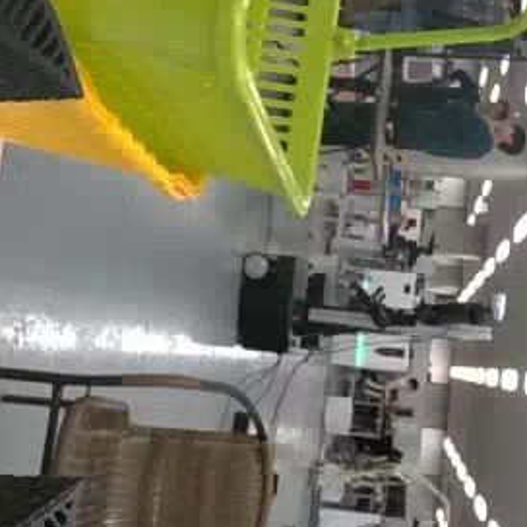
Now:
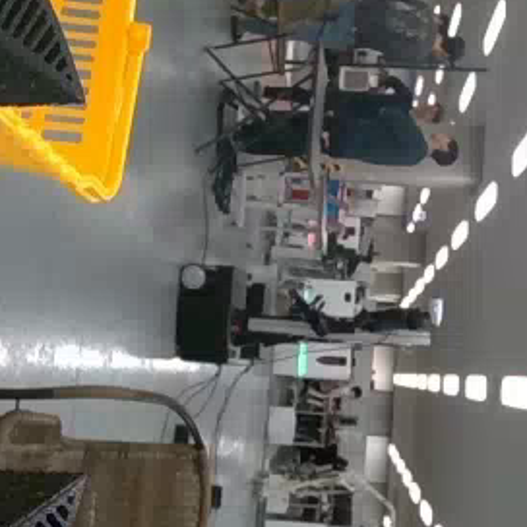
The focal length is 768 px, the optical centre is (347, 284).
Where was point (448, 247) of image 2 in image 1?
[510, 240]
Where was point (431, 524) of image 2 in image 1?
[485, 519]
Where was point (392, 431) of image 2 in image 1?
[447, 424]
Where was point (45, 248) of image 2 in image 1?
[114, 236]
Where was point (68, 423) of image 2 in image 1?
[136, 410]
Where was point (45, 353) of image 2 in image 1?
[112, 338]
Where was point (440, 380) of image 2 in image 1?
[499, 375]
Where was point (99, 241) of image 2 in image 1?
[166, 229]
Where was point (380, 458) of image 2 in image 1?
[435, 450]
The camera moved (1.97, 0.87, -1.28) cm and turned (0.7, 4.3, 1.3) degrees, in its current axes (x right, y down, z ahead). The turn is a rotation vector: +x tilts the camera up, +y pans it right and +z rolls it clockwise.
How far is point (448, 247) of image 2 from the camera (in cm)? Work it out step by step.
In image 1: (510, 240)
Lens distortion: small
Without the rotation = (510, 240) rotated by (-0.7, -4.3, -1.3) degrees = (450, 247)
Parallax in x = 450 - 448 = 2 px, too small to triangulate
Depth by eye ≈ 896.1 cm
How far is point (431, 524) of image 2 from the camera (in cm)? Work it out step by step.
In image 1: (485, 519)
Lens distortion: small
Without the rotation = (485, 519) rotated by (-0.7, -4.3, -1.3) degrees = (432, 524)
Parallax in x = 432 - 431 = 1 px, too small to triangulate
Depth by eye ≈ 885.8 cm
